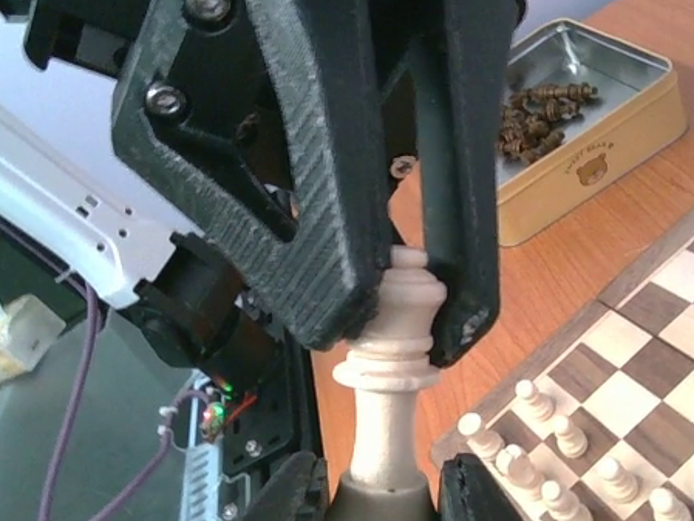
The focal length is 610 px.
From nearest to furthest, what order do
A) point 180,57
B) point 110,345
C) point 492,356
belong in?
point 180,57 → point 492,356 → point 110,345

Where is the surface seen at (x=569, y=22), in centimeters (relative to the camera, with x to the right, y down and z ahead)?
(20.9, -22.3, 55.7)

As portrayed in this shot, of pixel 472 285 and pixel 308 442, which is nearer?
pixel 472 285

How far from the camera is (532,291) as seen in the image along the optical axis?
0.438 metres

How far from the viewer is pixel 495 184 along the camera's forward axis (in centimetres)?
9.7

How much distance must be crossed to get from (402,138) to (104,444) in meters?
0.592

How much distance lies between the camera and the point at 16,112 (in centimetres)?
70.0

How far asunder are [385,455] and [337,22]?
6.3 centimetres

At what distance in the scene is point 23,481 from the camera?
667 millimetres

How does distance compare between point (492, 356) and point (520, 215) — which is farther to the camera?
point (520, 215)

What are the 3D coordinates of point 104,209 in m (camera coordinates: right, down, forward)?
(-0.169, -0.036, 0.433)

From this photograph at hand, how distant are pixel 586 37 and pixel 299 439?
0.437 m

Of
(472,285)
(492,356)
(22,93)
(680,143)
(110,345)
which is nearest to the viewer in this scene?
(472,285)

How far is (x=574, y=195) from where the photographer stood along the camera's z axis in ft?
1.518

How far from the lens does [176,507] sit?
501 millimetres

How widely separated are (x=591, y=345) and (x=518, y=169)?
0.220 m

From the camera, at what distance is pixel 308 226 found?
85 mm

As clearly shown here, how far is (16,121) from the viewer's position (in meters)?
0.415

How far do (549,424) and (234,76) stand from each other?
287mm

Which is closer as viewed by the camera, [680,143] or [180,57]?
[180,57]

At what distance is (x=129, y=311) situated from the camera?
455 mm

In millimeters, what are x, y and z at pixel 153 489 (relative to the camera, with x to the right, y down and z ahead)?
(-169, 201, 536)

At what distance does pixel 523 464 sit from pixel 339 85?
26.1cm
